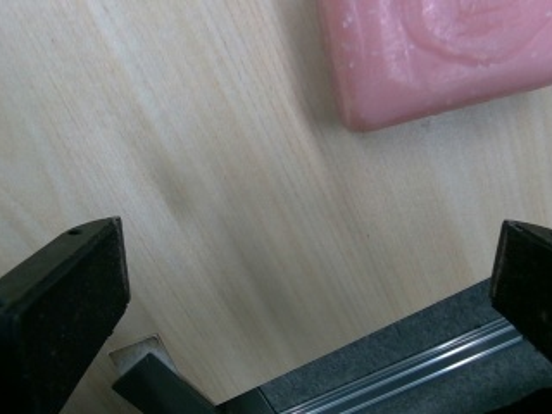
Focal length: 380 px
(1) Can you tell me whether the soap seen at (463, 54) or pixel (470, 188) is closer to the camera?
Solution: soap seen at (463, 54)
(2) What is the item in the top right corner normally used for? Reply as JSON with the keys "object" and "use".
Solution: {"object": "bar of soap", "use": "washing hands or the body"}
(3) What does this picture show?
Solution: A pink bar of soap lies on a light wooden surface, with the black jaws of a gripper at the left and right edges.
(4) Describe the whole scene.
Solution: The camera looks down at a pale wood-grain surface with a pink bar of soap partly in view at the top right. Two black gripper fingers come in from the left and right sides. Along the bottom there is a dark grey area with a shiny metallic strip, and a dark object sits near the lower left.
